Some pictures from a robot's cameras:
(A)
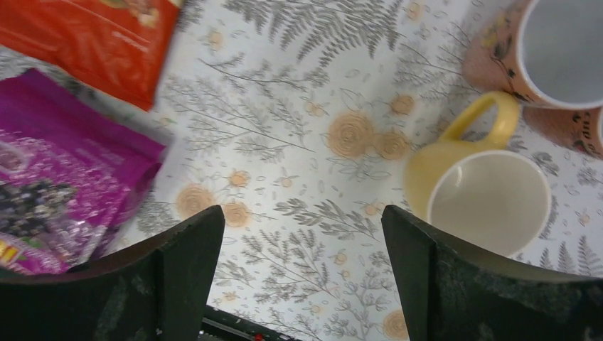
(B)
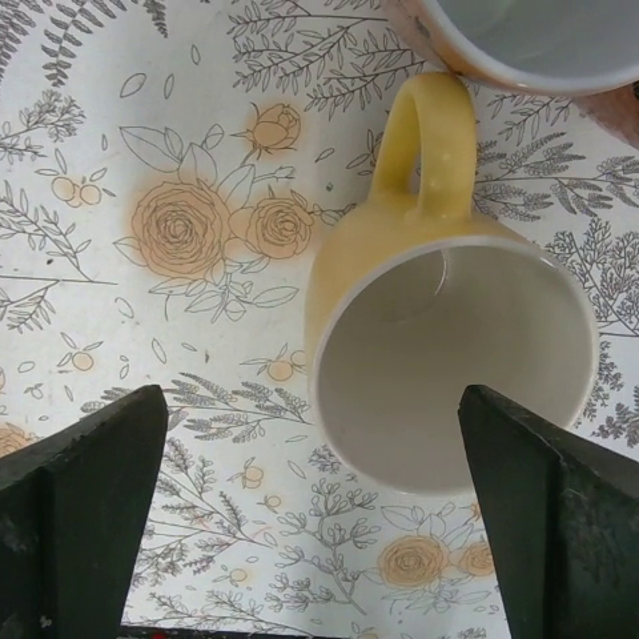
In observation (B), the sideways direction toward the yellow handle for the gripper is right.
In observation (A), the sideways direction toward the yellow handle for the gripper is right.
